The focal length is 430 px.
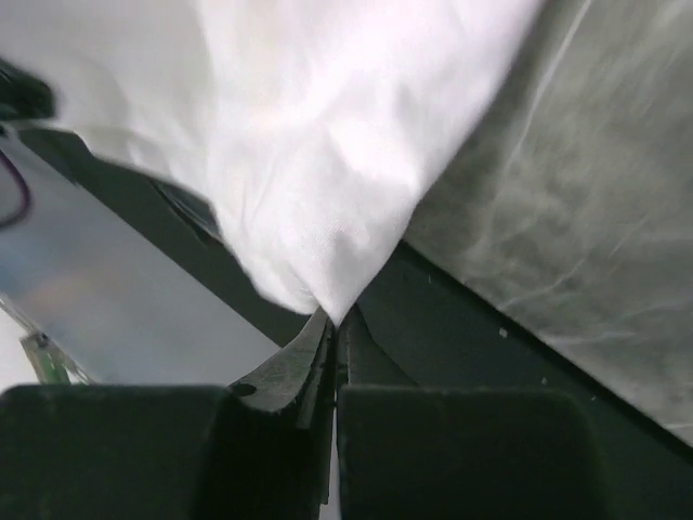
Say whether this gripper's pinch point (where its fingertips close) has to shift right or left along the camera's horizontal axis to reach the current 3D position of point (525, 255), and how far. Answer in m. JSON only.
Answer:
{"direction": "right", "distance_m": 0.067}

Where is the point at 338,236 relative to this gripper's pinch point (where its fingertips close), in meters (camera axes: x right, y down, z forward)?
(0.000, -0.026, -0.006)

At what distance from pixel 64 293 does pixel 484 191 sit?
0.46m

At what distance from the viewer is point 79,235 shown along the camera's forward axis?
1.132 ft

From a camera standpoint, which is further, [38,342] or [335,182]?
[38,342]

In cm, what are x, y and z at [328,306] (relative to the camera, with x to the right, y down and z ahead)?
(-0.8, 1.5, 13.3)

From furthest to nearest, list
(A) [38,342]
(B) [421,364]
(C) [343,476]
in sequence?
(A) [38,342], (B) [421,364], (C) [343,476]

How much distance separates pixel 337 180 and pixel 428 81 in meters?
0.04

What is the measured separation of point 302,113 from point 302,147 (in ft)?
0.04

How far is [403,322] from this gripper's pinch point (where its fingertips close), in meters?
0.06

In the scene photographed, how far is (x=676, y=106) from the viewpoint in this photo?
0.11 m

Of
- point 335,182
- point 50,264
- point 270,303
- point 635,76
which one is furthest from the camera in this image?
point 50,264

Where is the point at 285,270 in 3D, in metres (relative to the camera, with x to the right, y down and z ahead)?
(-0.025, 0.005, 0.155)

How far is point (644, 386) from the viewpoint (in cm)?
15.5

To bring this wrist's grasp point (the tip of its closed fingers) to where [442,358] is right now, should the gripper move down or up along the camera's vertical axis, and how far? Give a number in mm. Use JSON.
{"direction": "down", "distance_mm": 28}

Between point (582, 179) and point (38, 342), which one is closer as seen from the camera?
point (582, 179)

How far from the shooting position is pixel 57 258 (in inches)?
15.78

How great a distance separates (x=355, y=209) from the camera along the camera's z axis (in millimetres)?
145

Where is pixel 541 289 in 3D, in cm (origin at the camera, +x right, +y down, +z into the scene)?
(6.9, 1.2, 15.7)

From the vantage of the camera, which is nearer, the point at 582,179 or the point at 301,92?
the point at 582,179

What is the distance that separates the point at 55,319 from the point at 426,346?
0.51 metres

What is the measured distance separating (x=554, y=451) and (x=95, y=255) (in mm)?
390

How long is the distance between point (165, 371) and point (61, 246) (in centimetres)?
14.7

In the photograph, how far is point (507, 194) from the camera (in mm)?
146

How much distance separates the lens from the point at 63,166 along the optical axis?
11.64 inches

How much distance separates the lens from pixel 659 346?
0.14 m

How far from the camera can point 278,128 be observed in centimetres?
16.4
